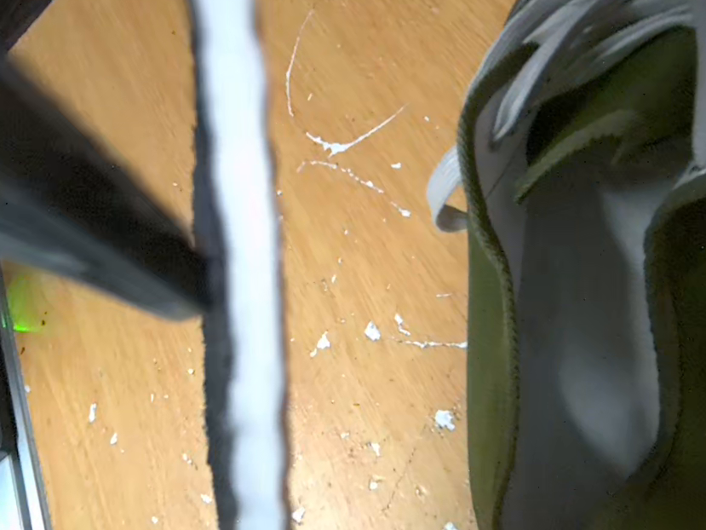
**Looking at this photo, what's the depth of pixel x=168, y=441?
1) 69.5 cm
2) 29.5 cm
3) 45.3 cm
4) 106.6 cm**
2

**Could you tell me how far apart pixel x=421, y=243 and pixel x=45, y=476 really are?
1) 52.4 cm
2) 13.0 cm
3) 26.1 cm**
3

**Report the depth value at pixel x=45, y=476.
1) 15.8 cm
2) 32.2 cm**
2

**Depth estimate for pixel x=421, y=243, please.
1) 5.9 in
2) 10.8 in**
2

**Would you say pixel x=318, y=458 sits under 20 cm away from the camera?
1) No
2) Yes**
1

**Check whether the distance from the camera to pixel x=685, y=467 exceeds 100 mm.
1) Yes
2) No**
1

